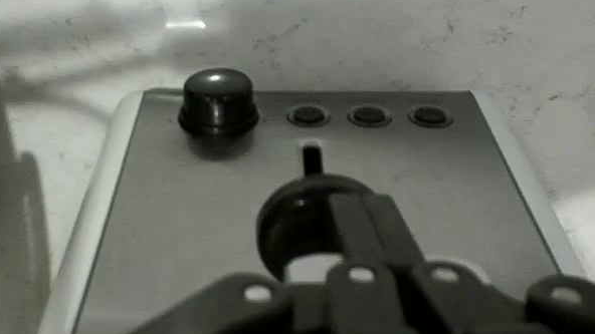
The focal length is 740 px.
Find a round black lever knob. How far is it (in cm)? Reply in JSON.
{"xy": [220, 110], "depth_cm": 25.9}
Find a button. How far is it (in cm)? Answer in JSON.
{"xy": [430, 115], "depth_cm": 27.1}
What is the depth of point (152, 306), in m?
0.195
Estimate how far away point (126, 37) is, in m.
0.310
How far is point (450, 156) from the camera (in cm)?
25.0
